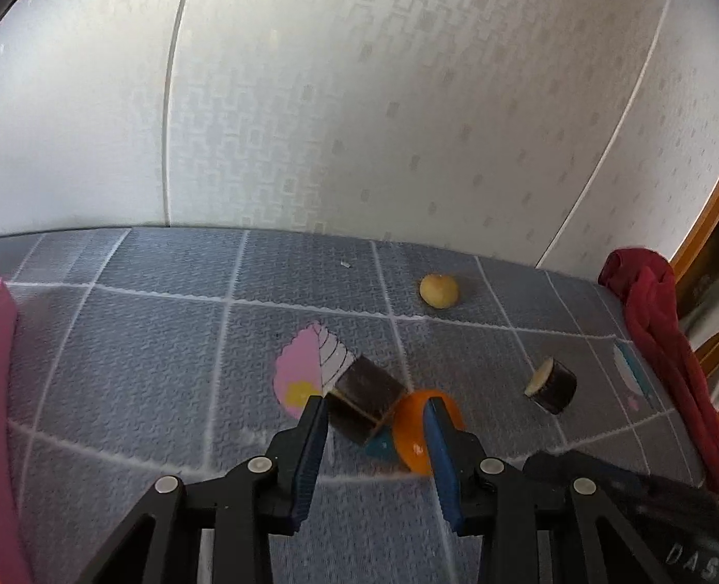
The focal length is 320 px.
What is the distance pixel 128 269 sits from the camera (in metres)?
0.18

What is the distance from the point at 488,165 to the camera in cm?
24.9

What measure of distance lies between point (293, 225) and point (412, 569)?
0.26 meters

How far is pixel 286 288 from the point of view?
20.8cm

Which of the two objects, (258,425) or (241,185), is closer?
(258,425)

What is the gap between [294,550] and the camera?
0.10m

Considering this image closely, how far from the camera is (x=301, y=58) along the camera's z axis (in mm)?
172

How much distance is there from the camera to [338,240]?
10.34 inches

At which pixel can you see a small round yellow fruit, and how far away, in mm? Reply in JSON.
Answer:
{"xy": [439, 292], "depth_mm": 218}

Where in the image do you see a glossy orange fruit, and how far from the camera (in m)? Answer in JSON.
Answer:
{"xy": [414, 433], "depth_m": 0.124}

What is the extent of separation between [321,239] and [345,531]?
21.0 centimetres

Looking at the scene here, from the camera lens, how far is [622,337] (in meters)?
0.29

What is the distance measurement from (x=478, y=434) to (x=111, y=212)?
0.33 m

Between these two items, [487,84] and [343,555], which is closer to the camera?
[343,555]

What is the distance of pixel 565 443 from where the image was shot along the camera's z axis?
16.2 centimetres

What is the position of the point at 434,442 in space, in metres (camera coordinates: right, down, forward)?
(0.025, 0.049, 0.094)

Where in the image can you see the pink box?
[0,425]

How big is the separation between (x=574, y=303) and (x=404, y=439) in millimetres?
294

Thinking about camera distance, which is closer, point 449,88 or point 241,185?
point 449,88

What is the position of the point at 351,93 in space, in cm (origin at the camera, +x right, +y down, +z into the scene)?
(-0.7, -14.3, 19.6)
